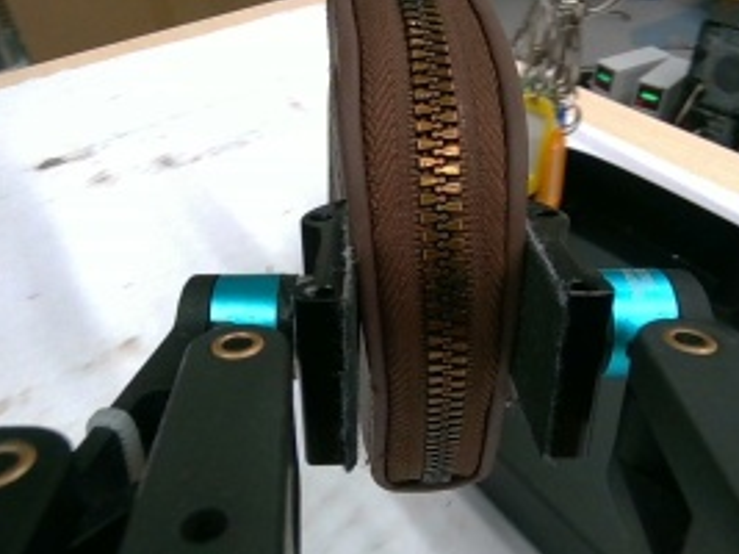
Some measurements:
The camera sees point (352, 120) at a depth of 92 mm.
The camera sees point (618, 70) at a depth of 1522 mm.
The camera sees point (81, 29) at a depth of 1664 mm.
The camera sees point (283, 81) at a depth of 442 mm.
